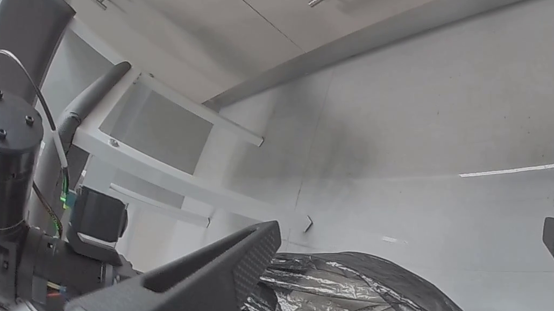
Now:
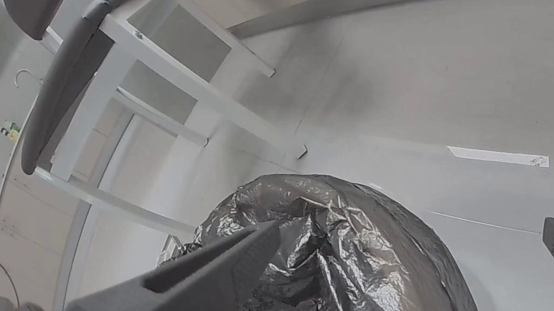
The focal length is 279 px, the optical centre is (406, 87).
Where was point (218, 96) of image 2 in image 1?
[205, 188]
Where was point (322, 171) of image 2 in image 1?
[331, 247]
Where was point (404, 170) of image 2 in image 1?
[417, 229]
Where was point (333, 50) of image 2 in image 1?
[318, 110]
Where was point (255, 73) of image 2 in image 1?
[243, 144]
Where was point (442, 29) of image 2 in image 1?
[425, 70]
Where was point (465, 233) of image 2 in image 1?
[493, 284]
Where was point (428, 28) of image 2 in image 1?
[411, 72]
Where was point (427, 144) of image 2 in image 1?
[434, 198]
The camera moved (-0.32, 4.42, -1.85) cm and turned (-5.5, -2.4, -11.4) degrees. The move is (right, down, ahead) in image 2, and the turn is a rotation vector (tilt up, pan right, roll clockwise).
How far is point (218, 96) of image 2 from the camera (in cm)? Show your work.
Same point in image 1: (205, 188)
Lens distortion: too large to triangulate
Depth ~ 39.2 cm
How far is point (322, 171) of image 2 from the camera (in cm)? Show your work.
Same point in image 1: (331, 247)
Lens distortion: too large to triangulate
Depth ~ 49.4 cm
